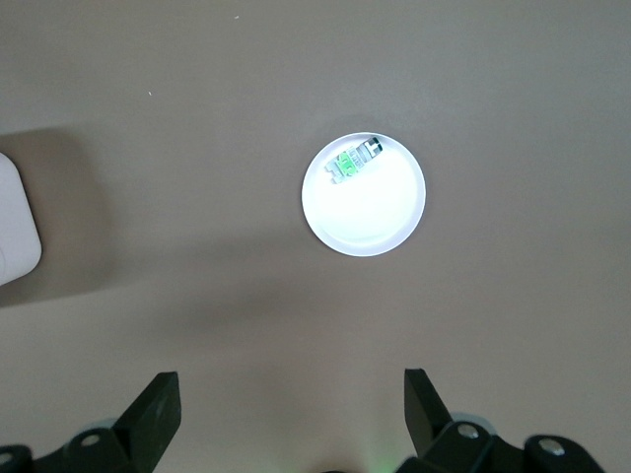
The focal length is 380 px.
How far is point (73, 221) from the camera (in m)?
0.595
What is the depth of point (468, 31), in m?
0.549
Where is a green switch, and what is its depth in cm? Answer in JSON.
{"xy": [353, 161], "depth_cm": 55.7}
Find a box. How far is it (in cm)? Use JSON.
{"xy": [15, 222], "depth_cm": 53.8}
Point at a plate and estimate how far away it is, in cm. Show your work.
Location: (370, 212)
Edge pixels: (319, 239), (408, 150)
Size in pixels = √((408 − 319)² + (239 − 150)²) = 126 px
Actual size ≈ 18.9 cm
Distance = focal length × actual size ÷ size in pixels = 380 × 18.9 ÷ 126 = 57.0 cm
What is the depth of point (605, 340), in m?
0.637
